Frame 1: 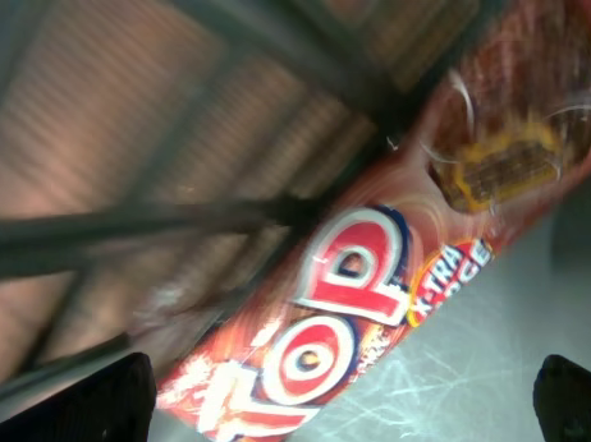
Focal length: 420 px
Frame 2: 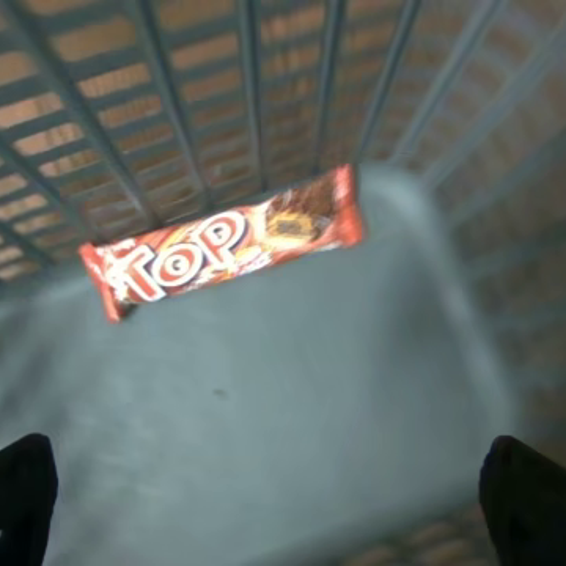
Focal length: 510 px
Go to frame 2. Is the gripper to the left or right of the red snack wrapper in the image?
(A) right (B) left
A
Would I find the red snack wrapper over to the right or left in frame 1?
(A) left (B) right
B
